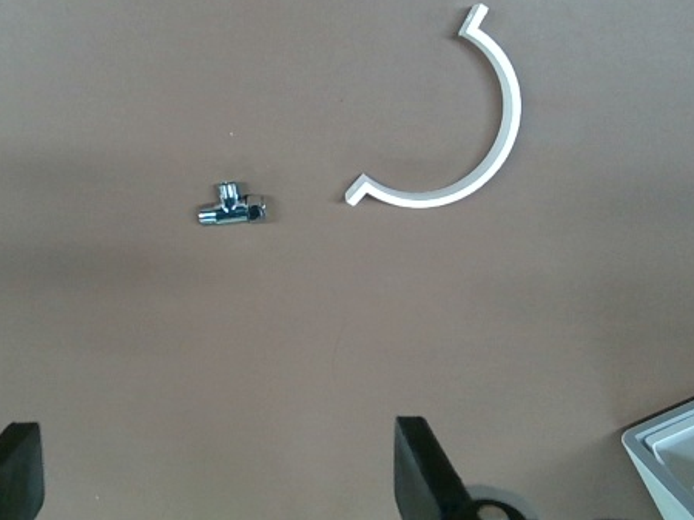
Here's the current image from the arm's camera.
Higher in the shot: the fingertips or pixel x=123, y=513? In the shot, the fingertips appear higher than pixel x=123, y=513.
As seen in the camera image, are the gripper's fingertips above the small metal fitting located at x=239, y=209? No.
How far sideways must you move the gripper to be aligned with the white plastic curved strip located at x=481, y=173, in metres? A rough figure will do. 0.20 metres to the right, approximately.
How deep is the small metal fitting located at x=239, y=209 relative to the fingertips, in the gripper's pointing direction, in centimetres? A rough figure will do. Around 37 centimetres to go.
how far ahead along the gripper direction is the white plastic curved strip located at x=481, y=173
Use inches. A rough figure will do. Looks like 14 inches.
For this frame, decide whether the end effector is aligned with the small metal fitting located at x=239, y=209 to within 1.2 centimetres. No
